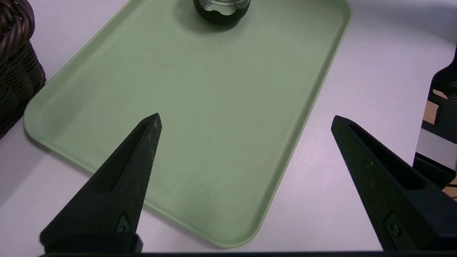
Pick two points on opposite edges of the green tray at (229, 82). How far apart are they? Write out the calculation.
Real size ≈ 27.2 cm
Edge pixels: (91, 40), (301, 131)
Size in the image = sqrt((301 - 91)^2 + (131 - 40)^2) = 229 px
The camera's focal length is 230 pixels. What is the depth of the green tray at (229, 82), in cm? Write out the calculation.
Depth = focal length * real size / size in the image = 230 * 27.2 / 229 = 27.3 cm
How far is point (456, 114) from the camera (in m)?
0.435
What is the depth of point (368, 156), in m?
0.090
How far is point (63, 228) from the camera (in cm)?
6.2
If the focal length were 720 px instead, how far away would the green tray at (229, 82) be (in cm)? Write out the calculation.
Depth = focal length * real size / size in the image = 720 * 27.2 / 229 = 85.5 cm
